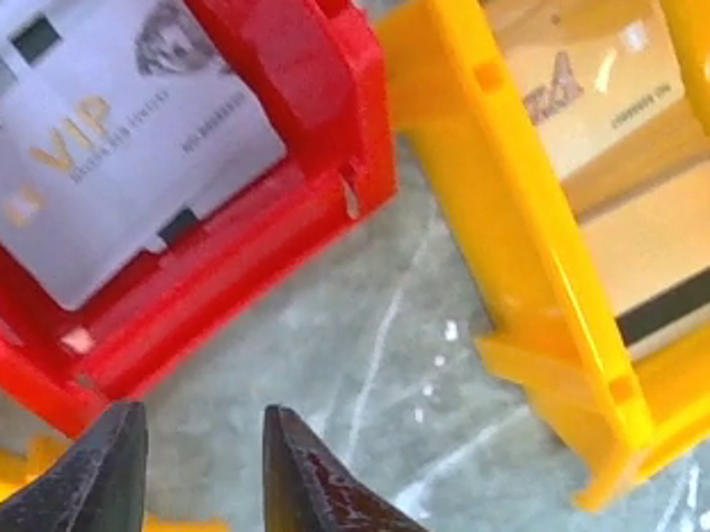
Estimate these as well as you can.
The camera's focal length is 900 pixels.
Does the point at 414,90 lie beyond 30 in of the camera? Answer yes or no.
no

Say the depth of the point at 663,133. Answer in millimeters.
approximately 323 mm

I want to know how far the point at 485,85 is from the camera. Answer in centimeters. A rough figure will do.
approximately 23 cm

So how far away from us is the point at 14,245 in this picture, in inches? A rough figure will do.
approximately 10 in

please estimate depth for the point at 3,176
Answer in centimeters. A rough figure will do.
approximately 25 cm

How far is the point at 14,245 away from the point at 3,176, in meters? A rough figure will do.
approximately 0.02 m

